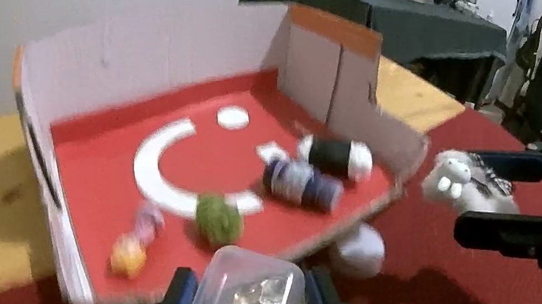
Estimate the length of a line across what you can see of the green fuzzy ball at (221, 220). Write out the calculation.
Physical size ≈ 3.0 cm
Edges: (195, 220), (242, 220)
Size in pixels = 242 - 195 = 47 px
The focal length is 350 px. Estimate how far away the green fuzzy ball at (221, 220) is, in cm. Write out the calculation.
Distance from the camera = focal length * physical size / size in pixels = 350 * 3.0 / 47 = 22.3 cm
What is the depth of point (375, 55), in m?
0.275
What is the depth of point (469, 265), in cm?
23.9
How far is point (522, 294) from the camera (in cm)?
21.7
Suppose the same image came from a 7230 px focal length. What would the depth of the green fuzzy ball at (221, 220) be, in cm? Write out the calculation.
Distance from the camera = focal length * physical size / size in pixels = 7230 * 3.0 / 47 = 461.5 cm
